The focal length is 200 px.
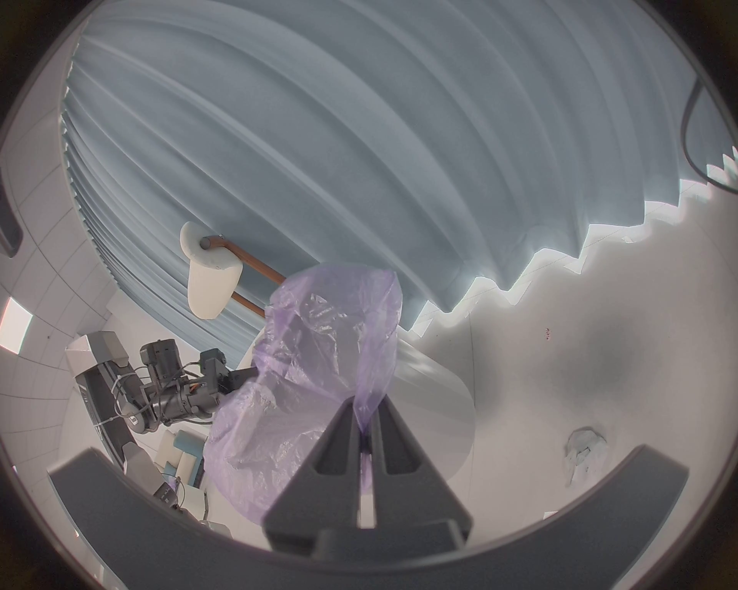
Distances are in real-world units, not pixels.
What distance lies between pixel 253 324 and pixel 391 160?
1.074 meters

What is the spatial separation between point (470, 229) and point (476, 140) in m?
0.206

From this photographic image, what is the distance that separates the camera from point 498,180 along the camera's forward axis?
38.4cm

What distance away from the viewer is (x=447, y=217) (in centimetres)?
48.7

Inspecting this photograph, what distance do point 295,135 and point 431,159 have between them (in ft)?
0.985

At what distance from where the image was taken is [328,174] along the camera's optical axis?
416mm

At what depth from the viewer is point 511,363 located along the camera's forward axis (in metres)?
0.437

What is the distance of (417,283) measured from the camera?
619mm

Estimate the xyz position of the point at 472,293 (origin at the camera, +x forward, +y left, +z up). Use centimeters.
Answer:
(69.2, -38.6, 0.7)

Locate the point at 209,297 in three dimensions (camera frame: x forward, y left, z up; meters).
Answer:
(0.598, 0.574, -0.010)

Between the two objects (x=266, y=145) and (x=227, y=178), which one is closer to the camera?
(x=266, y=145)

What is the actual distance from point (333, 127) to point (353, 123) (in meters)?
0.045

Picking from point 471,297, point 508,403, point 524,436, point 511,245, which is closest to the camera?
point 524,436

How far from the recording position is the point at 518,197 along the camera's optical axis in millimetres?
407

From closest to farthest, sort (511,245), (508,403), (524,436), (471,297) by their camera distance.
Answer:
(524,436) → (508,403) → (511,245) → (471,297)

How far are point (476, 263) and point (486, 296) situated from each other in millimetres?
138

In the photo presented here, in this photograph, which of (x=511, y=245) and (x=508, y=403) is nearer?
(x=508, y=403)

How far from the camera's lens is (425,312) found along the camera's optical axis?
2.682 feet

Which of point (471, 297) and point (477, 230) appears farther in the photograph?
point (471, 297)

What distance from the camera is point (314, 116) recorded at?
13.30 inches

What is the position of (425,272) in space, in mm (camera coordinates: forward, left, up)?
(587, -171, 68)

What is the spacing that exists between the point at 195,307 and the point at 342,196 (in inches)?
26.95

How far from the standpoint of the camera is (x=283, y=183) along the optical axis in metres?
0.508
